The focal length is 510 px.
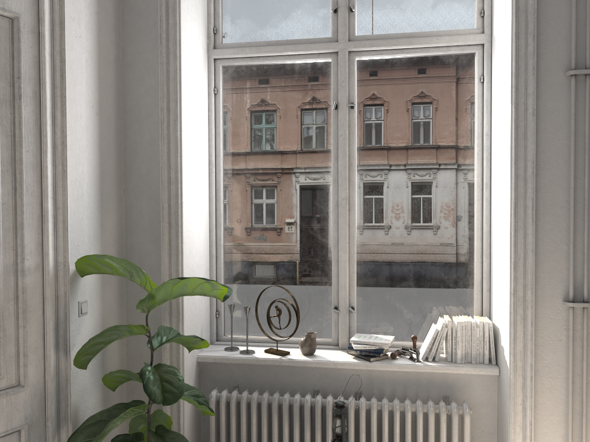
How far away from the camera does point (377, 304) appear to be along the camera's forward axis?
327 cm

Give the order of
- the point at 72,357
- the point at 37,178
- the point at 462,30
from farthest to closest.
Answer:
the point at 462,30 → the point at 72,357 → the point at 37,178

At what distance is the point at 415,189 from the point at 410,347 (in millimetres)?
978

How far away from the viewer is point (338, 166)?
3.25m

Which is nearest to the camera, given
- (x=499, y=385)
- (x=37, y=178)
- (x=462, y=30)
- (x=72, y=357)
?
(x=37, y=178)

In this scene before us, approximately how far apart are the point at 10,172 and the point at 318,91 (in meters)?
1.88

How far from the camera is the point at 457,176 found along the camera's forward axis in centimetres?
317

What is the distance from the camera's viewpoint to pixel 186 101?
299 cm

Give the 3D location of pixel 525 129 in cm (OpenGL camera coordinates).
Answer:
(118, 49, -262)

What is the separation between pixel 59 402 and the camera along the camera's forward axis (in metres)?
2.37

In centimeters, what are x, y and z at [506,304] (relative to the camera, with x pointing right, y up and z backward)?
(113, -42, -274)

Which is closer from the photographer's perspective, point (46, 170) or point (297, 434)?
point (46, 170)

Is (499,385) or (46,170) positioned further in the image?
(499,385)

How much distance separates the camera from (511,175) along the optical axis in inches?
104

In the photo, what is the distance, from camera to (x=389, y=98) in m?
3.23

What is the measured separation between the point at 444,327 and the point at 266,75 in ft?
6.35

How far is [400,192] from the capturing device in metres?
3.23

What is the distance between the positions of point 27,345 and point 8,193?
0.66 m

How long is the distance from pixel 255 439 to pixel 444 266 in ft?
5.09

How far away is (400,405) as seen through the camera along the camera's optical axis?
114 inches

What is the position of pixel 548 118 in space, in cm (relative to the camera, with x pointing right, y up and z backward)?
(129, 54, -260)

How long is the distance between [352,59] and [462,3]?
2.44ft

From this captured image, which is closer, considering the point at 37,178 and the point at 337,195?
the point at 37,178
